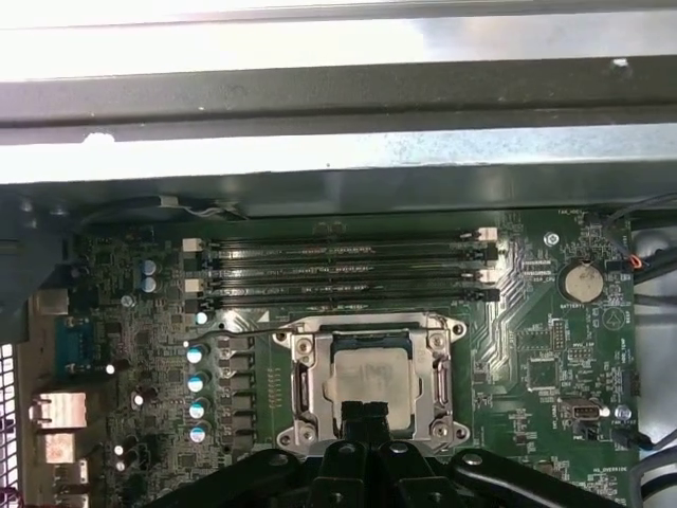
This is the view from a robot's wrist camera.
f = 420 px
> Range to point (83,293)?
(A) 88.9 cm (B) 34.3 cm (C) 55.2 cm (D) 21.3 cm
D
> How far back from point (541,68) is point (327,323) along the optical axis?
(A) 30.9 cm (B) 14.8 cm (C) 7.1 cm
B
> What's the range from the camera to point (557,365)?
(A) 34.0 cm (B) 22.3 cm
B
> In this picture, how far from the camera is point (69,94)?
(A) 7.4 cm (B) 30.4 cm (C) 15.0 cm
A
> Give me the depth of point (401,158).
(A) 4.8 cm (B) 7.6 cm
B
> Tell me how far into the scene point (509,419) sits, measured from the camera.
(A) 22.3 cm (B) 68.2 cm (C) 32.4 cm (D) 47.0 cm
A
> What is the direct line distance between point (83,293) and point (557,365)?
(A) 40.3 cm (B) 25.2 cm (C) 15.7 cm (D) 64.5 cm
B
